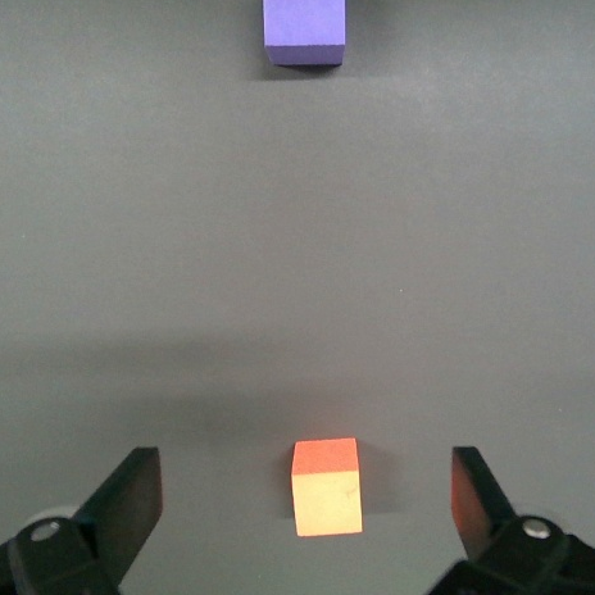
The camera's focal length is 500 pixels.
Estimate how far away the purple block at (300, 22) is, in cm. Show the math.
Real size ≈ 6.0 cm
Opposite edges: (264, 22), (344, 22)
Apparent size = 344 - 264 = 80 px
Depth = focal length × real size / apparent size = 500 × 6.0 / 80 = 37.5 cm
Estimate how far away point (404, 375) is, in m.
0.486
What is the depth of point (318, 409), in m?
0.492
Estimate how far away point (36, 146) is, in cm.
44.2
